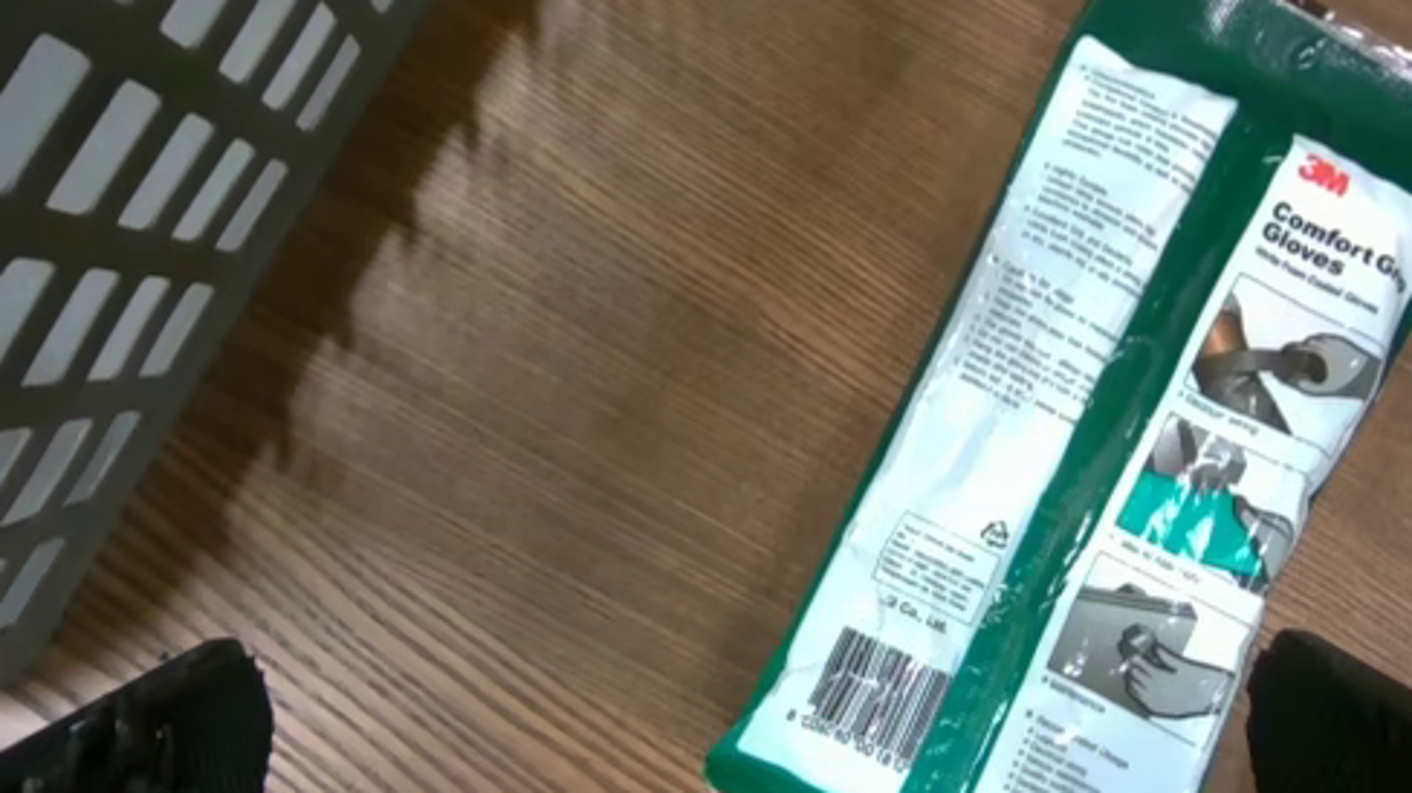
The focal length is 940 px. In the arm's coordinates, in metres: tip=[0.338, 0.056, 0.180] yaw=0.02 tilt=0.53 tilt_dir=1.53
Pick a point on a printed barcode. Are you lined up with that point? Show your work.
Printed barcode: at (866, 687)
Going straight down, the gripper lands at: (737, 516)
Offset right in the image ≈ 0.037 m
Offset up in the image ≈ -0.047 m
Image right, in the arm's axes = (cos(yaw), sin(yaw)) = (cos(0.02), sin(0.02)) = (1.000, 0.020)
Image up, in the arm's axes = (-sin(yaw), cos(yaw)) = (-0.020, 1.000)
Move = offset right × image right + offset up × image up = 0.037 × (1.000, 0.020) + (-0.047) × (-0.020, 1.000) = (0.038, -0.046) m
Goal = tip + move = (0.338, 0.056) + (0.038, -0.046) = (0.376, 0.010) m
Distance to move = √(0.038² + (-0.046)²) = 0.060 m
Lined up (within 0.02 m)? 0.060 ≥ 0.02, so no
